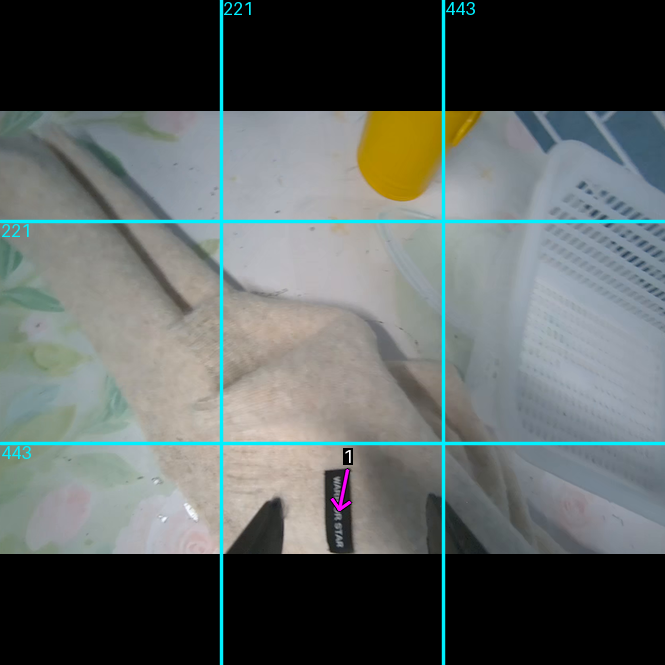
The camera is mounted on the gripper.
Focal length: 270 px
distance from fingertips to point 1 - 0.06 m
